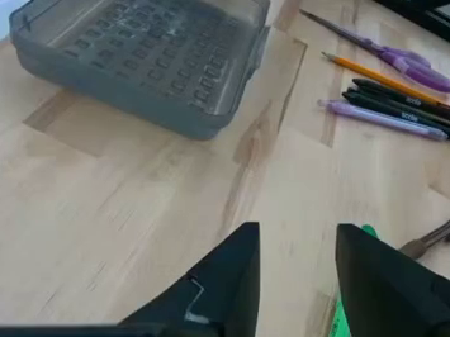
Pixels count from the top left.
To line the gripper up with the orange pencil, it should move 2.7 inches to the right and 0.7 inches up.
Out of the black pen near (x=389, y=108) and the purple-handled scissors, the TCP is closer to the black pen.
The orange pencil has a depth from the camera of 15.5 inches.
